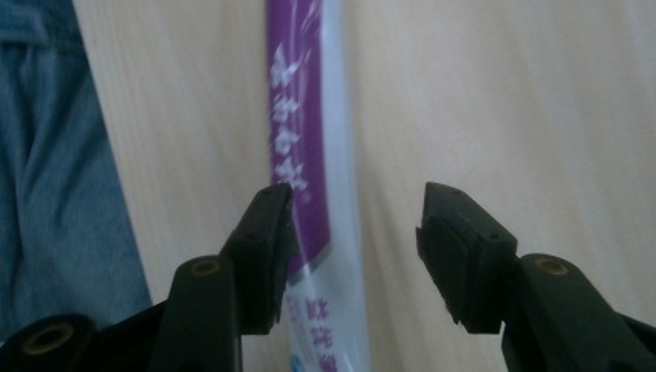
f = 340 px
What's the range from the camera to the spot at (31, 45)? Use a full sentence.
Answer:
Seen from the camera, the spot at (31, 45) lies at a depth of 19.5 centimetres.
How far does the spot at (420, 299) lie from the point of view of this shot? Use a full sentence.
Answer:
Relative to the camera, the spot at (420, 299) sits at a depth of 14.2 centimetres.
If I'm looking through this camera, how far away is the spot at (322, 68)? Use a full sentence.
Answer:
Relative to the camera, the spot at (322, 68) sits at a depth of 12.5 centimetres.
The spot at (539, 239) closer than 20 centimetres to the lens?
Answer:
yes
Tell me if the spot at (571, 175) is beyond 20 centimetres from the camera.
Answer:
no
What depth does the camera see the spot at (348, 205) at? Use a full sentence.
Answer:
The distance from the camera to the spot at (348, 205) comes out to 13.0 centimetres.
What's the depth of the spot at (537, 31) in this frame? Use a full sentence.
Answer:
The spot at (537, 31) is at a depth of 14.1 centimetres.
